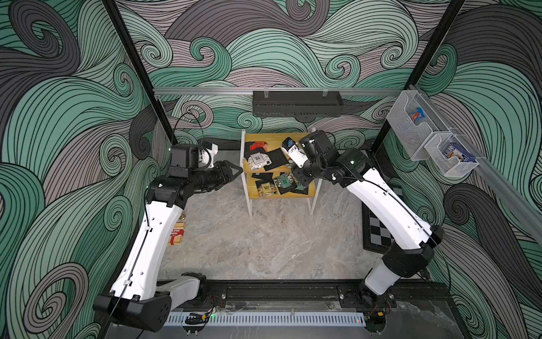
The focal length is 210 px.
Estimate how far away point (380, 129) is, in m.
1.160
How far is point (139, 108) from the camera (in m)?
0.911
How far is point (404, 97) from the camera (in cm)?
86.0
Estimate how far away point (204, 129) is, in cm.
115.2
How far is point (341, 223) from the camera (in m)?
0.943
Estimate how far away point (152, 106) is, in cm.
101.2
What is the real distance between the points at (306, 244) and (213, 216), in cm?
44.0
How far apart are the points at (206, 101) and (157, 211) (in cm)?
74.3
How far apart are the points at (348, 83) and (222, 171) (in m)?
0.757
